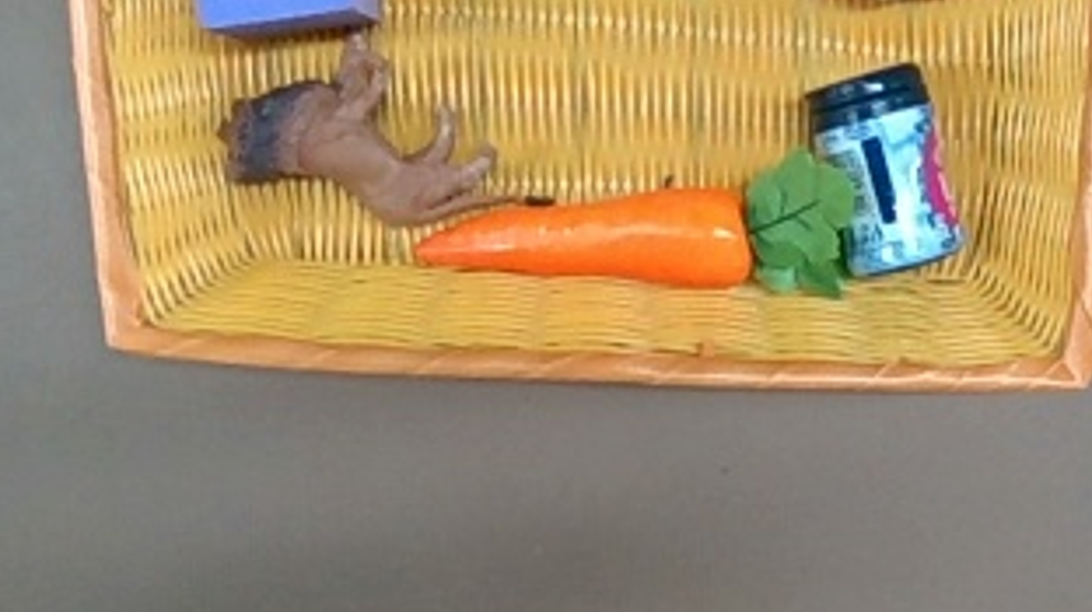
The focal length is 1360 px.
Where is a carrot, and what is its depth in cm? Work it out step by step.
Position in the image: (680, 239)
Edges: (421, 237), (747, 237)
Size in pixels = 747 - 421 = 326 px
Physical size ~ 13.9 cm
Depth = focal length * physical size / size in pixels = 1360 * 13.9 / 326 = 58.0 cm
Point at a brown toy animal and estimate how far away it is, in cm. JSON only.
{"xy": [313, 127], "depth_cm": 55.0}
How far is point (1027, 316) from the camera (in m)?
0.557
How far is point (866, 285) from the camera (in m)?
0.579
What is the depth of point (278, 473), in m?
0.606
